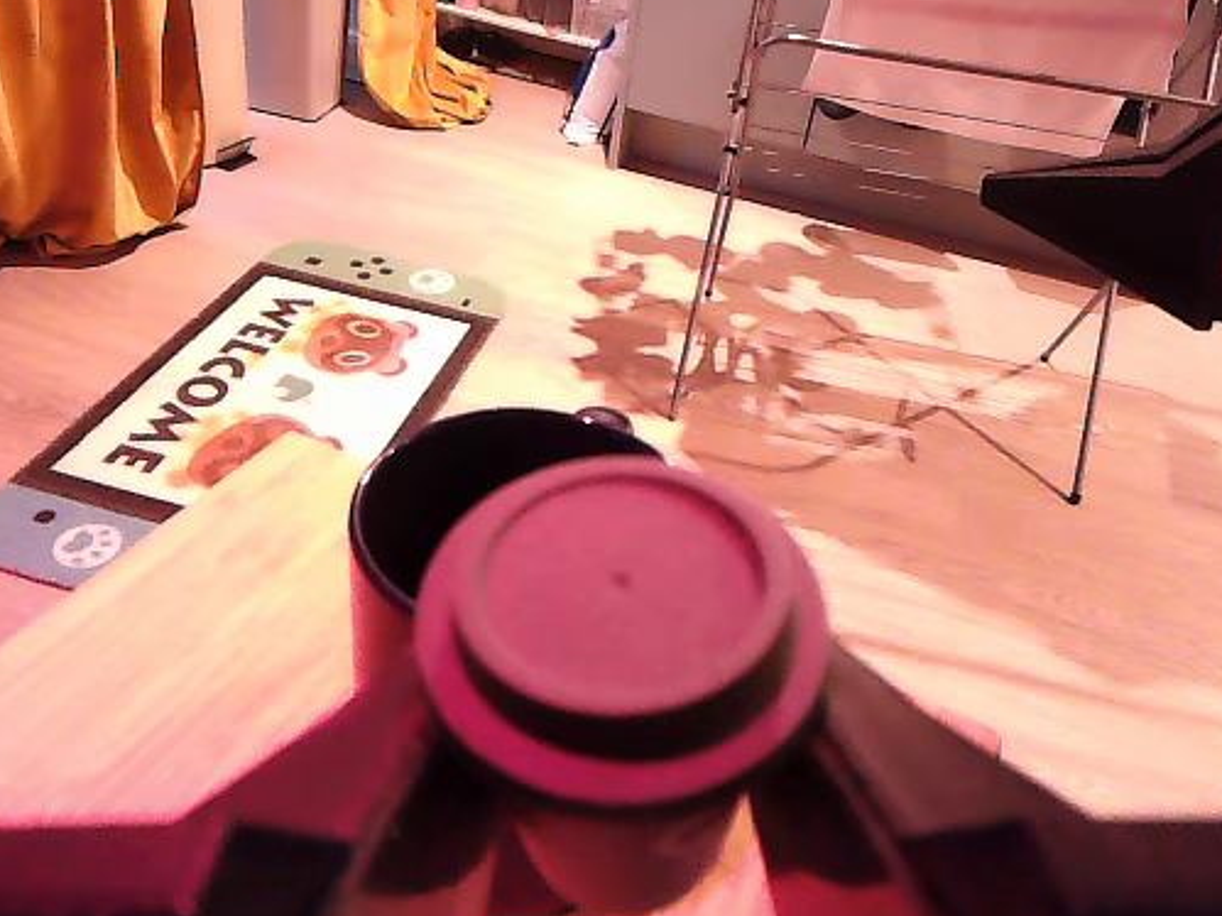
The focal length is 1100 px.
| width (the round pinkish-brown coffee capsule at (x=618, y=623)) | 0.03m |
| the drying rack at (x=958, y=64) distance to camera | 1.56m |
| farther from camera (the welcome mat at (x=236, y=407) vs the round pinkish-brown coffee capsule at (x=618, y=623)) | The welcome mat |
